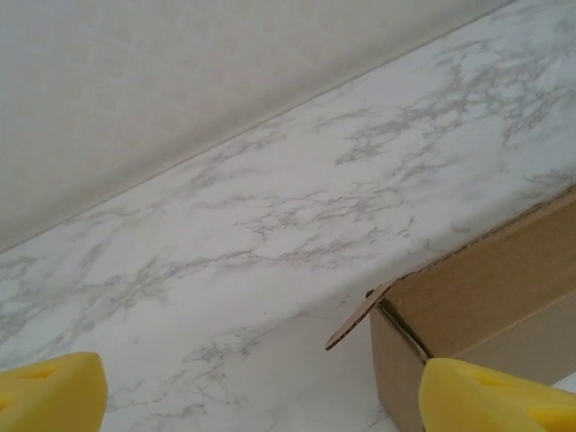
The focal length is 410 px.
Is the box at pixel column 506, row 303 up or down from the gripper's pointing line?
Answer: down
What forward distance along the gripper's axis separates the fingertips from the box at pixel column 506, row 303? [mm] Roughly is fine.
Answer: 83
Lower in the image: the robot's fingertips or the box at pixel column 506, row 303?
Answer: the robot's fingertips
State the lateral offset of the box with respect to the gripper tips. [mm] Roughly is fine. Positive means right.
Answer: +110
